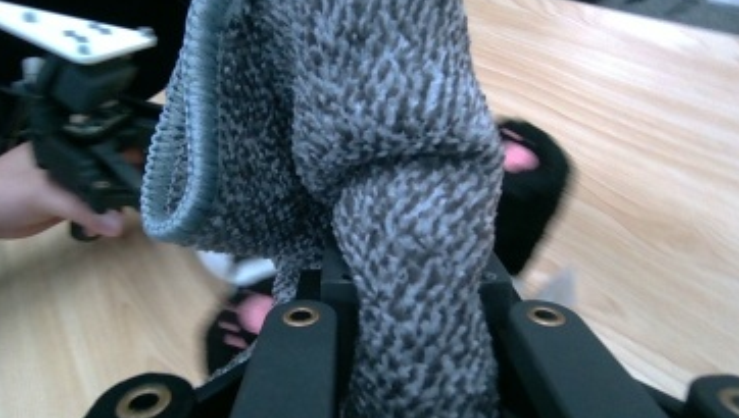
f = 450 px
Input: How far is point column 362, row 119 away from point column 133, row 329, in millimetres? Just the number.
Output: 308
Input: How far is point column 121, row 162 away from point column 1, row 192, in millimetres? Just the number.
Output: 104
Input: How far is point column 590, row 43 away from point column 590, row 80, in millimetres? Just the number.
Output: 50
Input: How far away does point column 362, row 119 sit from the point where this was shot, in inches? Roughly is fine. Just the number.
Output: 3
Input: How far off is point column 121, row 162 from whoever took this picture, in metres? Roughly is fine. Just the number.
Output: 0.29
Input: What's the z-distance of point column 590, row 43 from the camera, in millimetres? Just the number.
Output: 380
